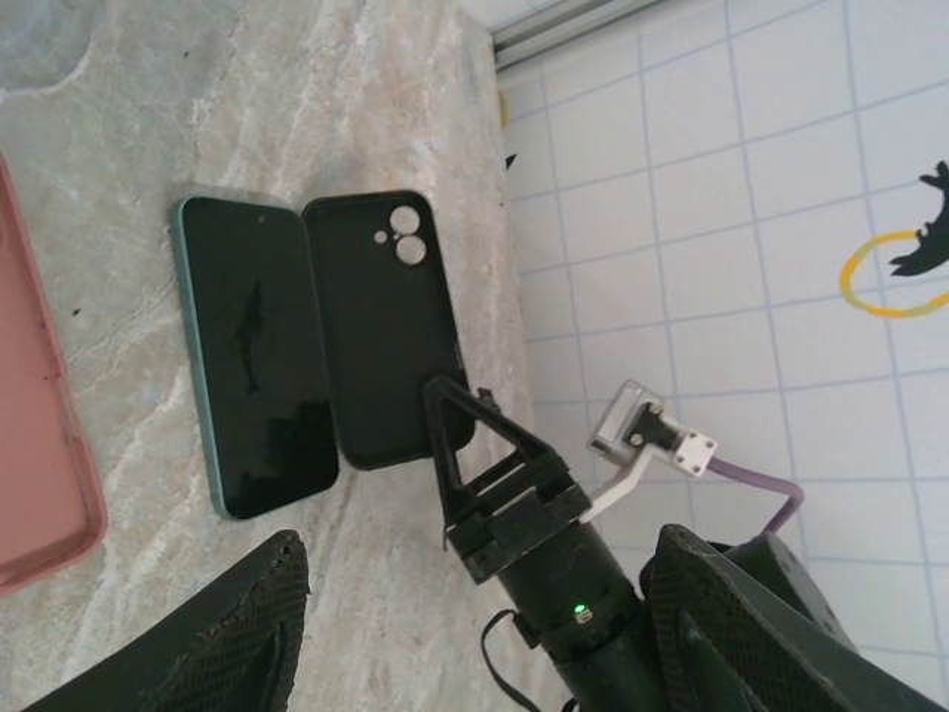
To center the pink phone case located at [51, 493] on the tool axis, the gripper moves 0.150 m left and 0.062 m down.
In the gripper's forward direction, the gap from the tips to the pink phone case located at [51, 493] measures 0.087 m.
